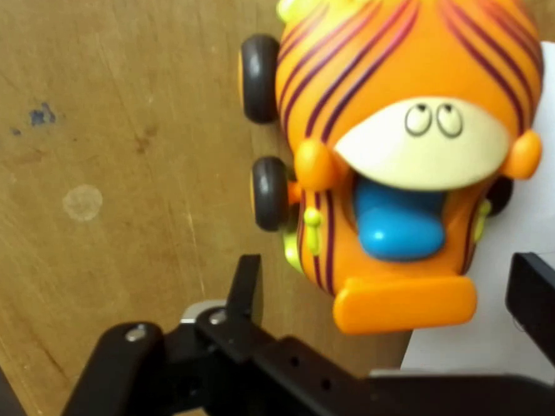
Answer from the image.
- Can you measure the spot at pixel x=438, y=162 to the spot at pixel x=29, y=79?
Options: 0.140 m | 0.087 m
- 0.140 m
- Tell which is farther away: the spot at pixel x=533, y=248 or the spot at pixel x=438, y=162.
Options: the spot at pixel x=438, y=162 | the spot at pixel x=533, y=248
- the spot at pixel x=533, y=248
- hey which is further back, the spot at pixel x=29, y=79 or the spot at pixel x=227, y=208
Options: the spot at pixel x=227, y=208 | the spot at pixel x=29, y=79
- the spot at pixel x=227, y=208
- Tell me whether the spot at pixel x=167, y=134 is closer to the camera than the spot at pixel x=430, y=12.
Options: Yes | No
- No
